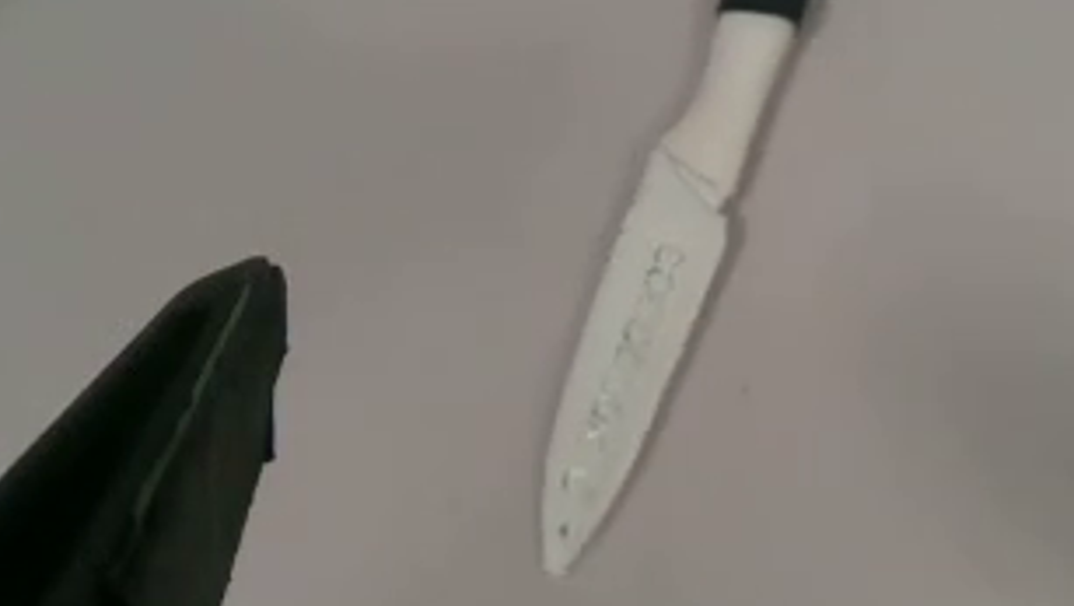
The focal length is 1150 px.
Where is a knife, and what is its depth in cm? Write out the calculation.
Location: (662, 264)
Opposite edges: (641, 180), (726, 213)
Span in pixels = √((726 - 641)² + (213 - 180)²) = 91 px
Actual span ≈ 2.4 cm
Distance from the camera = focal length × actual span / span in pixels = 1150 × 2.4 / 91 = 30.3 cm
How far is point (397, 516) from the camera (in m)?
0.306
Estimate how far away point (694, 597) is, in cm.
29.3
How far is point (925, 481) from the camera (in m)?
0.287
